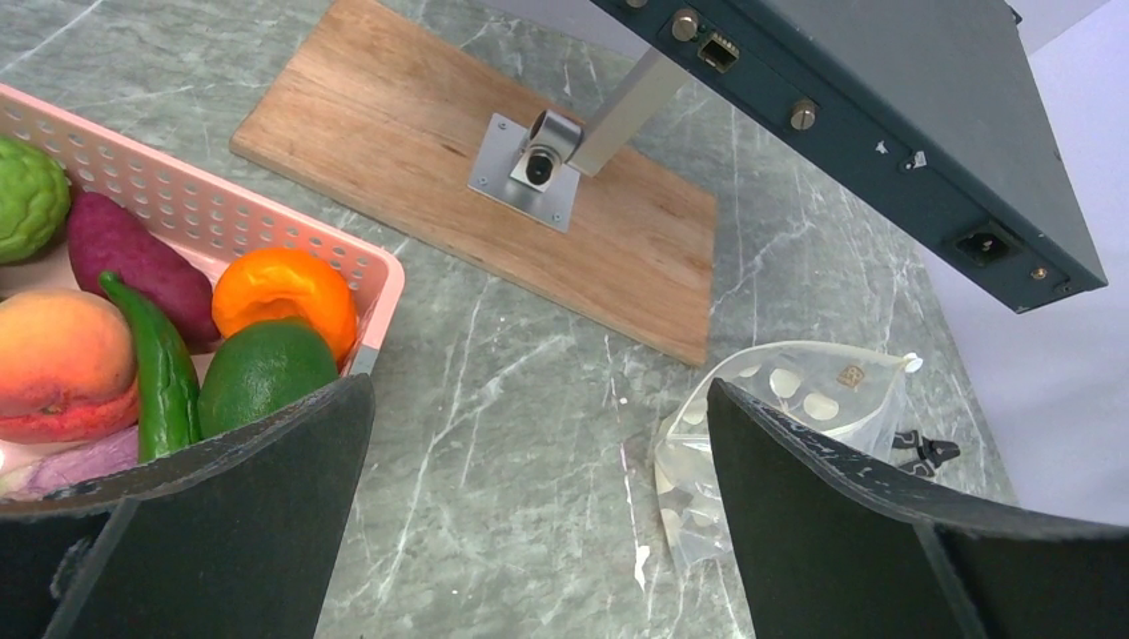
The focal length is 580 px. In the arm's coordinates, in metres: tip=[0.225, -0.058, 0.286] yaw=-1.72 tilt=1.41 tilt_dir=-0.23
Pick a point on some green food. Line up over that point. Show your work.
Green food: pixel (272, 362)
Spot straight below the gripper: (352, 535)
Offset right in the image ~ -0.069 m
Offset up in the image ~ 0.061 m
Image right, in the arm's axes = (cos(yaw), sin(yaw)) = (cos(-1.72), sin(-1.72)) = (-0.149, -0.989)
Image up, in the arm's axes = (-sin(yaw), cos(yaw)) = (0.989, -0.149)
Move = offset right * image right + offset up * image up = -0.069 * (-0.149, -0.989) + 0.061 * (0.989, -0.149) = (0.071, 0.059) m
Target = tip + move = (0.225, -0.058) + (0.071, 0.059) = (0.296, 0.001) m
Distance to move = sqrt(0.071**2 + 0.059**2) = 0.092 m
Already lined up (within 0.02 m)? 0.092 >= 0.02, so no
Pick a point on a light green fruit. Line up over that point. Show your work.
Light green fruit: pixel (33, 179)
Spot straight below the gripper: (352, 535)
Offset right in the image ~ -0.207 m
Offset up in the image ~ 0.155 m
Image right, in the arm's axes = (cos(yaw), sin(yaw)) = (cos(-1.72), sin(-1.72)) = (-0.149, -0.989)
Image up, in the arm's axes = (-sin(yaw), cos(yaw)) = (0.989, -0.149)
Move = offset right * image right + offset up * image up = -0.207 * (-0.149, -0.989) + 0.155 * (0.989, -0.149) = (0.184, 0.182) m
Target = tip + move = (0.225, -0.058) + (0.184, 0.182) = (0.409, 0.124) m
Distance to move = sqrt(0.184**2 + 0.182**2) = 0.259 m
Already lined up (within 0.02 m)? 0.259 >= 0.02, so no
